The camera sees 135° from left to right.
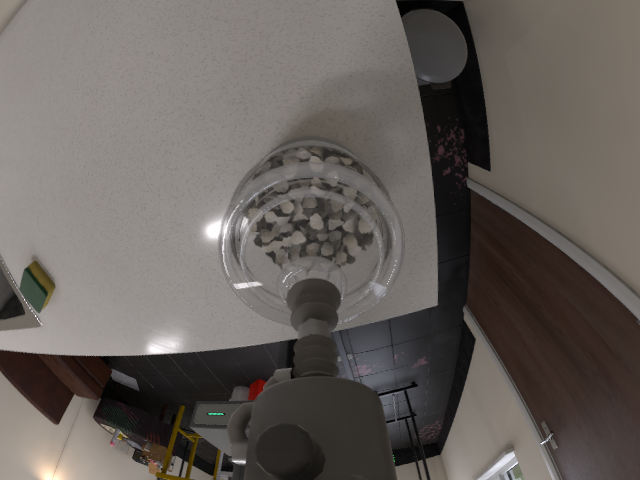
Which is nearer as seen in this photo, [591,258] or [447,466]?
[591,258]

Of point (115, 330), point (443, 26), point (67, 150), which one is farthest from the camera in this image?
point (443, 26)

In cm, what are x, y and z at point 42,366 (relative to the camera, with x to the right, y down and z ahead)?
(-234.9, 107.1, 125.4)

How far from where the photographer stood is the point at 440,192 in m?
1.217

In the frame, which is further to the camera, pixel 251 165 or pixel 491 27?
pixel 491 27

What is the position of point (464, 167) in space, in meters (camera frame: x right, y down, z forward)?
(0.699, -0.351, 1.160)

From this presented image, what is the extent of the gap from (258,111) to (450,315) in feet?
5.739

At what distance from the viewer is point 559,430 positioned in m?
0.578

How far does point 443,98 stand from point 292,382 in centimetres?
128.6

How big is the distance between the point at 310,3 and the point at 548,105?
0.769 meters

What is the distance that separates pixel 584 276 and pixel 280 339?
854 millimetres

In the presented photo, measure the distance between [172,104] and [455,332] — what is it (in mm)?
1985

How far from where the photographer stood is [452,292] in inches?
59.19

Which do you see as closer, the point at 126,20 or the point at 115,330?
the point at 126,20

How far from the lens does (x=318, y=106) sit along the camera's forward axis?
22.8 centimetres

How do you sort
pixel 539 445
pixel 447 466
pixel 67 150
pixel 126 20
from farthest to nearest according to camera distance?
pixel 447 466
pixel 539 445
pixel 67 150
pixel 126 20

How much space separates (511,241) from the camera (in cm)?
93.4

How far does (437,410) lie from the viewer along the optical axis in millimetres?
2247

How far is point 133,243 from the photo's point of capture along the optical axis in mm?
283

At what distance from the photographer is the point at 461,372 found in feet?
5.728

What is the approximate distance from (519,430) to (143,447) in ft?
9.716

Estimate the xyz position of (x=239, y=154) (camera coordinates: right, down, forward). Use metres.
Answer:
(-0.077, -0.082, 0.245)

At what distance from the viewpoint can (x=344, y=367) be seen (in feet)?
5.613
